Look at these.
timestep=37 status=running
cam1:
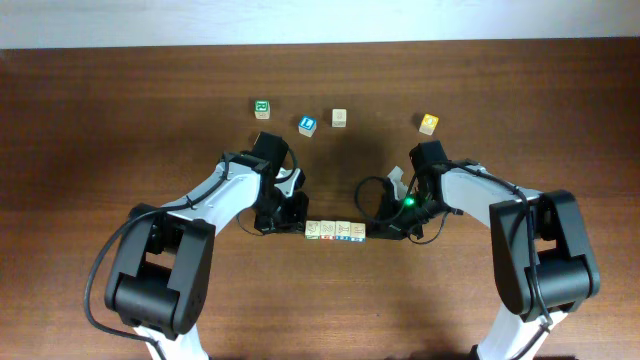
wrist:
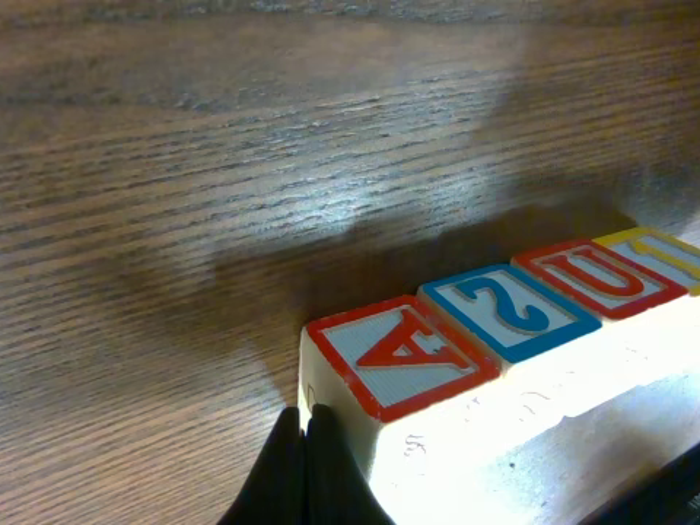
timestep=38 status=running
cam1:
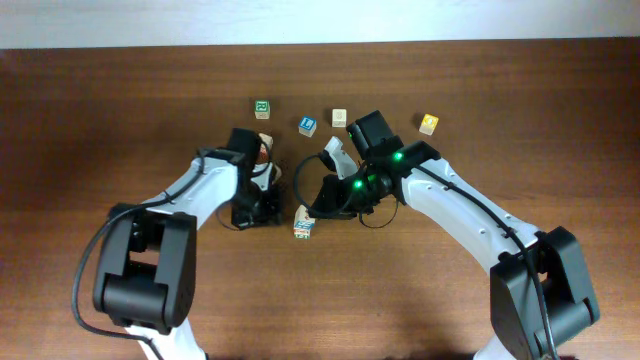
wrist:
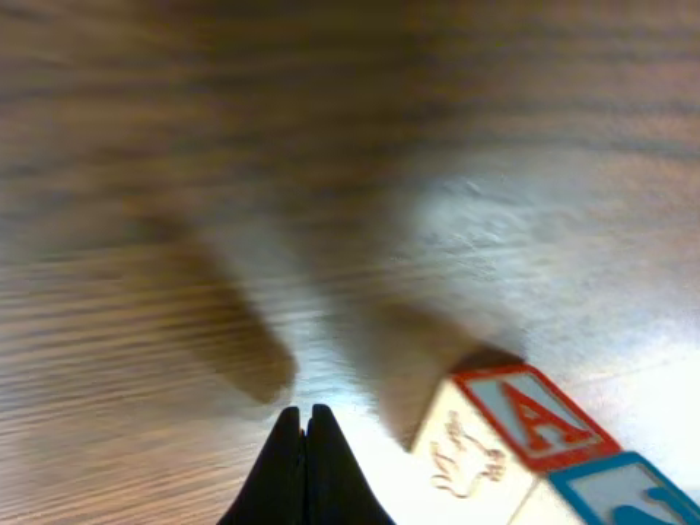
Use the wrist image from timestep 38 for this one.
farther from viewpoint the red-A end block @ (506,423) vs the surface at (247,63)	the red-A end block @ (506,423)
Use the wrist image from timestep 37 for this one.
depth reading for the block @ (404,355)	9 cm
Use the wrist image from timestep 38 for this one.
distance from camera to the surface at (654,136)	11 cm
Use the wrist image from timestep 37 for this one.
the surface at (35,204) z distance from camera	6 cm
